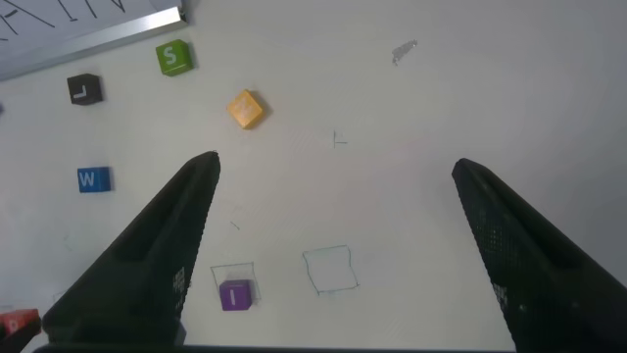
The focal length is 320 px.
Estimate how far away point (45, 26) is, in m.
0.338
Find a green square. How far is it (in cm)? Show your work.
Position in the image: (172, 52)
Endpoints: (159, 63), (189, 53)
Size in pixels = sqrt((189 - 159)^2 + (63 - 53)^2) = 32 px
True size: about 3.3 cm
Depth = focal length * true size / size in pixels = 320 * 3.3 / 32 = 33.0 cm
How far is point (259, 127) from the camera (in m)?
0.340
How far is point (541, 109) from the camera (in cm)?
29.1
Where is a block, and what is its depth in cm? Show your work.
Position in the image: (83, 83)
Endpoints: (82, 75), (88, 104)
Size in pixels = sqrt((88 - 82)^2 + (104 - 75)^2) = 30 px
True size: about 3.2 cm
Depth = focal length * true size / size in pixels = 320 * 3.2 / 30 = 34.1 cm
